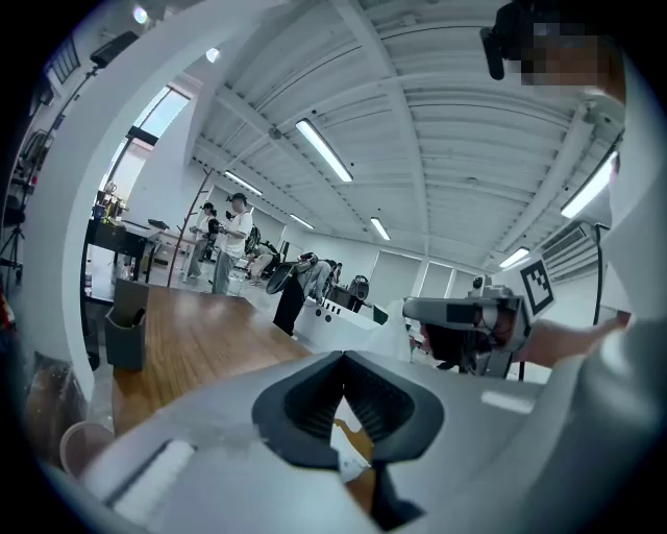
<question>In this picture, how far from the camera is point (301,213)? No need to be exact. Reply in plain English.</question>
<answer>Around 4.4 m.</answer>
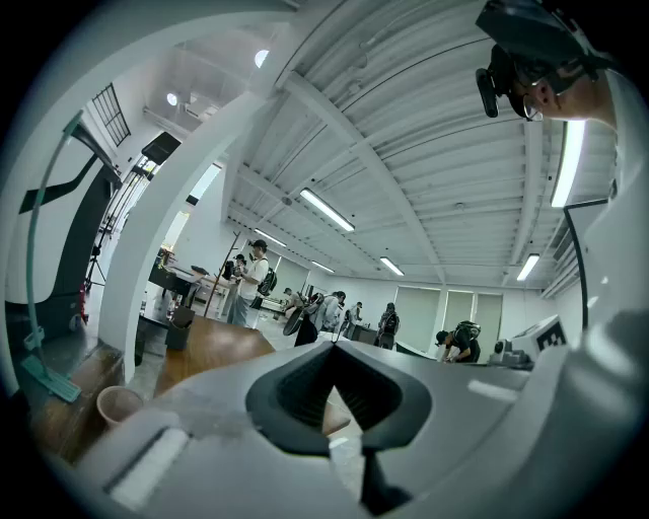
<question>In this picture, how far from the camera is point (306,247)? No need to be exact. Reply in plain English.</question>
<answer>Around 4.9 m.</answer>
